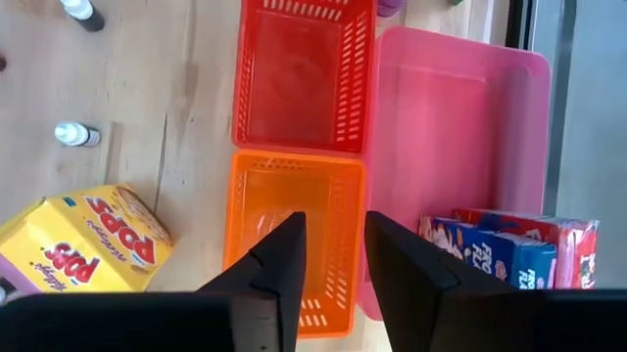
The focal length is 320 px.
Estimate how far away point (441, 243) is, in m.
0.310
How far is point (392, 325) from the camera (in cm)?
8.4
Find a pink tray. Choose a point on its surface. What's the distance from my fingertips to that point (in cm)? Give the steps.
Where the fingertips would meet: pixel (343, 229), depth ≈ 10.9 cm
Pink tray: pixel (460, 147), depth ≈ 36.3 cm
Ahead = object depth - fingertip depth = 36.3 - 10.9 = 25.4 cm
Right of the fingertips ≈ 15.9 cm
Down from the fingertips ≈ -5.1 cm
Total distance = sqrt(ahead^2 + right^2 + down^2) = sqrt(25.4^2 + 15.9^2 + (-5.1)^2) = 30.4 cm
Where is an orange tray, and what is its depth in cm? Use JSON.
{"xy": [324, 225], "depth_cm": 32.5}
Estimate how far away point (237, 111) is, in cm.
24.9
